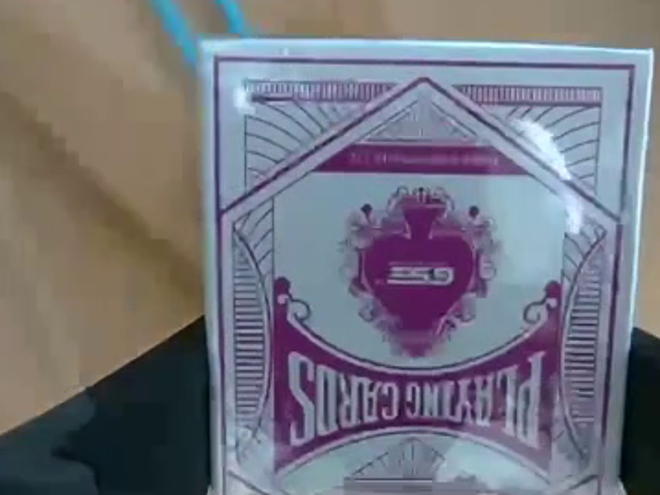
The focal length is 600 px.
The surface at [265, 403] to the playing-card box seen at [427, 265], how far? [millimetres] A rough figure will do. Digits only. 32
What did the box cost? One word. Unknown
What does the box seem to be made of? It seems to be made of thin cardboard, with a shiny finish or wrap.
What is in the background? The background is a blurry tan or brown surface with a bit of bright blue at the top.
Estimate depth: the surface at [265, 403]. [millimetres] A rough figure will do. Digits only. 90
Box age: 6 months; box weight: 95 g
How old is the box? 6 months
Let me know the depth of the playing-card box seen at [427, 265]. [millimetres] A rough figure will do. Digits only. 86
